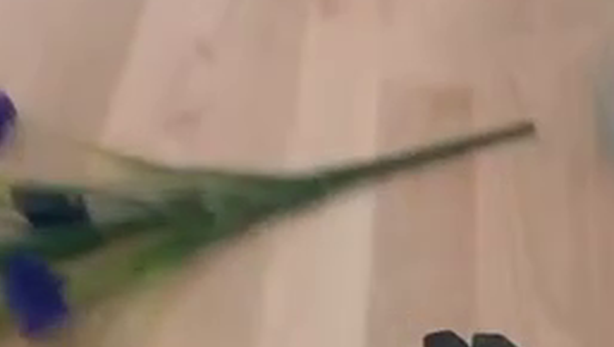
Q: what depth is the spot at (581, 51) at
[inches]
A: It's about 16.8 in away.
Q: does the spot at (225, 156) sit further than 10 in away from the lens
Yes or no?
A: Yes
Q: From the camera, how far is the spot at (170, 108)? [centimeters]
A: Around 41.7 cm.
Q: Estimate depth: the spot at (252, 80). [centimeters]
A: Roughly 42.6 cm from the viewpoint.
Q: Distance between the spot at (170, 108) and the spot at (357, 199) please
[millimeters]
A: Close to 114 mm.
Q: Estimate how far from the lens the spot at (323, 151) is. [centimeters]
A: 39.1 cm.
